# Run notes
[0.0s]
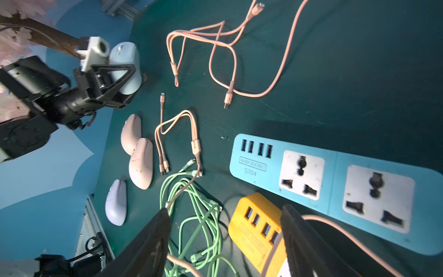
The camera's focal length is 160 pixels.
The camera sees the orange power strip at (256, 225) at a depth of 16.1 centimetres.
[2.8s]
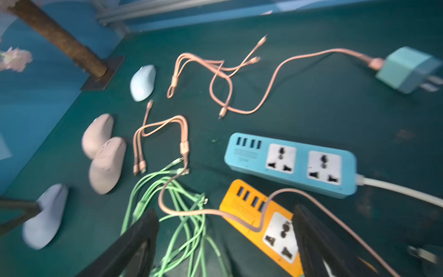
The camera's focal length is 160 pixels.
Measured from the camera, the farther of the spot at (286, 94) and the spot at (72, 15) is the spot at (72, 15).
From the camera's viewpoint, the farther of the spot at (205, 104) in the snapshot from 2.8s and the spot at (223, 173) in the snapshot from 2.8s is the spot at (205, 104) in the snapshot from 2.8s.
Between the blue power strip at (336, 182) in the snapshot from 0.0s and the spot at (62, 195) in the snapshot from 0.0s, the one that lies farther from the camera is the spot at (62, 195) in the snapshot from 0.0s.
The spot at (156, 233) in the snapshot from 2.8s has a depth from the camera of 9.5 centimetres.
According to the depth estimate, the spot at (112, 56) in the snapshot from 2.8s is 61.4 centimetres from the camera.
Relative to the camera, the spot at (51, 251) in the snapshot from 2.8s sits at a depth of 29.5 centimetres.
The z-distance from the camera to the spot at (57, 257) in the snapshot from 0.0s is 37.0 centimetres.
